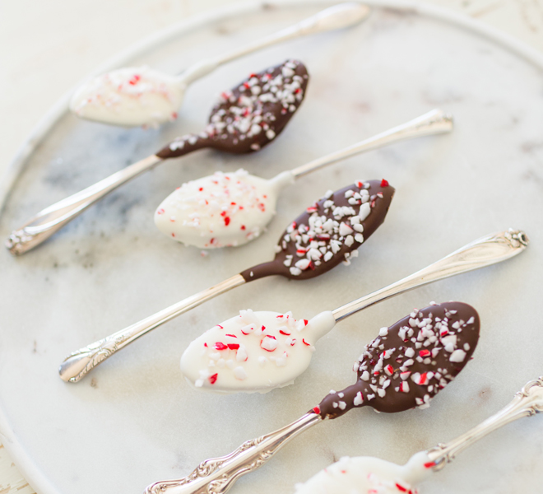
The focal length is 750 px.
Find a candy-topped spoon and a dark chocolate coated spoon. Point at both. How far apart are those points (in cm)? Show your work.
Candy-topped spoon: at (294, 341), depth ≈ 27.5 cm
Dark chocolate coated spoon: at (290, 261), depth ≈ 30.0 cm
Gap across the image ≈ 2.9 cm
Depth gap = 30.0 − 27.5 = 2.5 cm
Straight-line distance = √(gap across the image² + depth gap²) = √(2.9² + 2.5²) = 3.8 cm
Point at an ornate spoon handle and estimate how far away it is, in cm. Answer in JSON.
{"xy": [447, 267], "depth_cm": 29.2}
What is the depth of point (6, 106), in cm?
37.6
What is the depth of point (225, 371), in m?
0.268
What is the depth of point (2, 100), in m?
0.378
